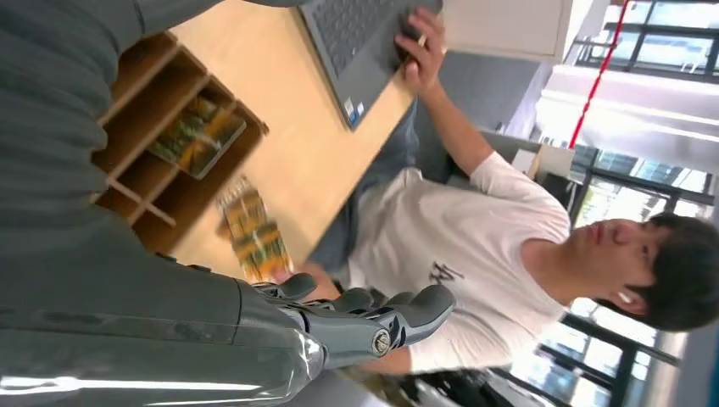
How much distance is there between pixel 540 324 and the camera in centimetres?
56.7

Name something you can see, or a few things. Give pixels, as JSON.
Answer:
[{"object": "blurred card", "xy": [253, 233]}]
